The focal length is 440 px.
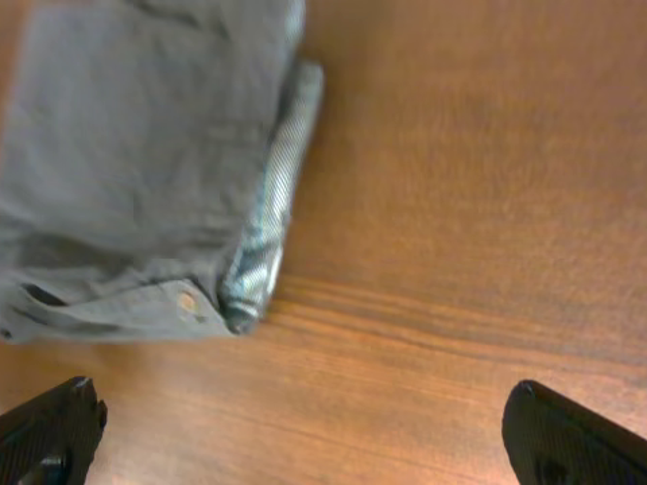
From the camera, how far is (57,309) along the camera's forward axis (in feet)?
0.97

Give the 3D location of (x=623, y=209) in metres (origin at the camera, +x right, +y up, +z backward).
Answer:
(0.173, 0.019, -0.260)

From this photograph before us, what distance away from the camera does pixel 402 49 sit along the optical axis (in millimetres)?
307

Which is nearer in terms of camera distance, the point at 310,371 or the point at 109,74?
the point at 310,371

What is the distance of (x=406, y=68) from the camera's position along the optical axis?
305 millimetres

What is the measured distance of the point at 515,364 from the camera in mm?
266

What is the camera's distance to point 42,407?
0.07 m

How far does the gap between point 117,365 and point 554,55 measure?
0.38 meters

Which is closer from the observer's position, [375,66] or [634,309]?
[634,309]

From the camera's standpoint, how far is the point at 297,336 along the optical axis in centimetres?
30.4

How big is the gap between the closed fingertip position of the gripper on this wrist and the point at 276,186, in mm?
202

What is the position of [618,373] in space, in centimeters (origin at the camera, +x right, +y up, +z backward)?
(16.5, -7.4, -25.2)

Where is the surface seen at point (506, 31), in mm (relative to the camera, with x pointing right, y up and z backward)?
(119, 138, -289)

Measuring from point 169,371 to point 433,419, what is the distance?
194 mm

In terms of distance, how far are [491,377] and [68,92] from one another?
0.36 m

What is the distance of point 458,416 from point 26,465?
0.824 ft

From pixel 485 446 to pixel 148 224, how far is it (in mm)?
262

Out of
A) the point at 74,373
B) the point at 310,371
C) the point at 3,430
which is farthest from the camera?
the point at 74,373

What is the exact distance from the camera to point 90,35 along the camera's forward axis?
13.11 inches

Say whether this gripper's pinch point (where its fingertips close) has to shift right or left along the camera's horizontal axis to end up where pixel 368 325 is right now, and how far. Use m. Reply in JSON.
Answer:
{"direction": "right", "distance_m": 0.034}

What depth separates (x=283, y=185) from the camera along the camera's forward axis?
28.3 centimetres

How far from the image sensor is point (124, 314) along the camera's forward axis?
285mm

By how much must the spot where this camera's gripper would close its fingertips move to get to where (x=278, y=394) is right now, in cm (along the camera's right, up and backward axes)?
(-2.7, -7.1, -20.8)

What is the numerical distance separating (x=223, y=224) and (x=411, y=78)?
6.39 inches

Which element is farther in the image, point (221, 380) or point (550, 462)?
point (221, 380)

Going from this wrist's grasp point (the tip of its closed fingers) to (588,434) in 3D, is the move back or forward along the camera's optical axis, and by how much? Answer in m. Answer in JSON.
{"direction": "back", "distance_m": 0.023}

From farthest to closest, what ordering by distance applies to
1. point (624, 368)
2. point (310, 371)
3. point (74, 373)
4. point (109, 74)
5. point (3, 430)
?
point (74, 373) → point (109, 74) → point (310, 371) → point (624, 368) → point (3, 430)
